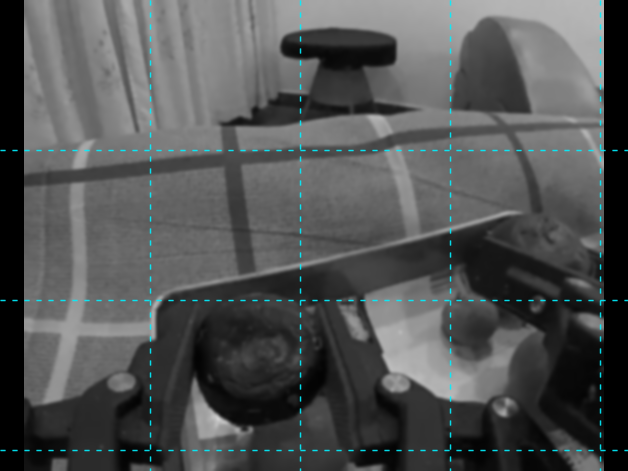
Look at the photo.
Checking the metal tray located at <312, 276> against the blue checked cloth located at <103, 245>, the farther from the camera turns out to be the blue checked cloth.
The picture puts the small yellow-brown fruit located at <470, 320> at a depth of 17.1 cm.
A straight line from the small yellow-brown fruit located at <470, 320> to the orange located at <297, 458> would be 10.4 cm long.
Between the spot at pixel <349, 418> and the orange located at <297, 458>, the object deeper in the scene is the orange located at <297, 458>.
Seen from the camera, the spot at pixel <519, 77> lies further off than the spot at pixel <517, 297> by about 83.6 cm.
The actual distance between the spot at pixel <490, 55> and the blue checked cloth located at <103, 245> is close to 146.7 cm.
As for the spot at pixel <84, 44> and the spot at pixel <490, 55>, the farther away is the spot at pixel <490, 55>.
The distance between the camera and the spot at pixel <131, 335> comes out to 18.1 cm.
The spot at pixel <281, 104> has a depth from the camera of 241.1 cm.
